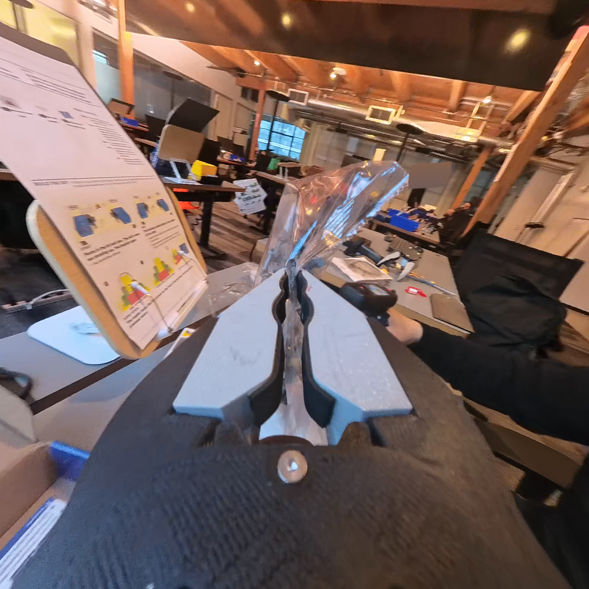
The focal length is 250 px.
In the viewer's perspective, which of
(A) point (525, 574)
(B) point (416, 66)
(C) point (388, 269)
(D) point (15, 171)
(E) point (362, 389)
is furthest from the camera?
(B) point (416, 66)

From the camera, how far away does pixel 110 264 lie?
0.341 m

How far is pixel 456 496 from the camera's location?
0.046 metres

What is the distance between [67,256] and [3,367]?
23.4cm

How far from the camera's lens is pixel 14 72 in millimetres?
316

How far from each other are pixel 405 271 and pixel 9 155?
993mm

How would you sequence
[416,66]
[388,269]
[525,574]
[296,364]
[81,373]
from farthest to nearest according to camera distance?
[416,66] → [388,269] → [81,373] → [296,364] → [525,574]

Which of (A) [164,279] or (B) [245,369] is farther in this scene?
(A) [164,279]

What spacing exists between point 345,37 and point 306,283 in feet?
15.624

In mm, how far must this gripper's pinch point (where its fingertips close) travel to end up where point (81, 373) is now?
428

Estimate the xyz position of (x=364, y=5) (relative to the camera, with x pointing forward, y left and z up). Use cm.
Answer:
(312.4, -88.6, 365.9)

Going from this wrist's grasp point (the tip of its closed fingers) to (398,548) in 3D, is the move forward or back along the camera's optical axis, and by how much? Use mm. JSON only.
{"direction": "back", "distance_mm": 112}

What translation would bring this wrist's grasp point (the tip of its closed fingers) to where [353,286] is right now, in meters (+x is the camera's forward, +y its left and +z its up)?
(0.190, -0.082, -0.003)

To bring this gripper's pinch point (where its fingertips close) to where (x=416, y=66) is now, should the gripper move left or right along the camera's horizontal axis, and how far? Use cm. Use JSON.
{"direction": "right", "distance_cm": 152.9}

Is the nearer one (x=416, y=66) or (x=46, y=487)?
(x=46, y=487)

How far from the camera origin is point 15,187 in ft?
3.709

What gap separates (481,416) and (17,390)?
1.838 metres

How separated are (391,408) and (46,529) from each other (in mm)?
369

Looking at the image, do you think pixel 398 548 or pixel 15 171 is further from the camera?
pixel 15 171

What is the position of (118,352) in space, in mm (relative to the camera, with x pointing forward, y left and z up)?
(333, 236, -78)

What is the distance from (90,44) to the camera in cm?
484.1

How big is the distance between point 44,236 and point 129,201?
0.167 metres

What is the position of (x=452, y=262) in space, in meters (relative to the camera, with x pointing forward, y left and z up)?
(2.976, -1.908, 0.390)

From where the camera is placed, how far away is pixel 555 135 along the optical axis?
14.579ft

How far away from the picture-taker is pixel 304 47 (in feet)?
11.743

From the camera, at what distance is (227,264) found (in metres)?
2.450

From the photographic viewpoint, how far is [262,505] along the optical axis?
4.5cm
